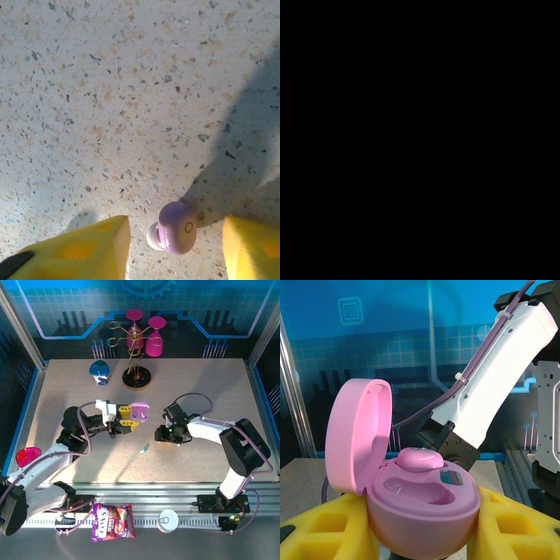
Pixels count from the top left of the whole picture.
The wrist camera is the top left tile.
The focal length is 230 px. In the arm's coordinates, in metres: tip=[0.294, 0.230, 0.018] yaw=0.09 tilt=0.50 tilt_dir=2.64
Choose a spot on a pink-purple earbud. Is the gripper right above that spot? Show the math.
Pink-purple earbud: at (178, 226)
Spot straight below the gripper: (175, 227)
Offset right in the picture ~ 0.003 m
Offset up in the picture ~ 0.003 m
Picture right, in the arm's axes = (cos(yaw), sin(yaw)) = (cos(0.09), sin(0.09)) = (0.996, 0.090)
Picture up, in the arm's axes = (-sin(yaw), cos(yaw)) = (-0.090, 0.996)
Move = offset right * picture right + offset up * picture up = 0.003 * (0.996, 0.090) + 0.003 * (-0.090, 0.996) = (0.003, 0.003) m
Target = tip + move = (0.294, 0.230) + (0.003, 0.003) = (0.297, 0.233) m
Distance to move = sqrt(0.003**2 + 0.003**2) = 0.004 m
Lined up (within 0.02 m)? 0.004 < 0.02, so yes
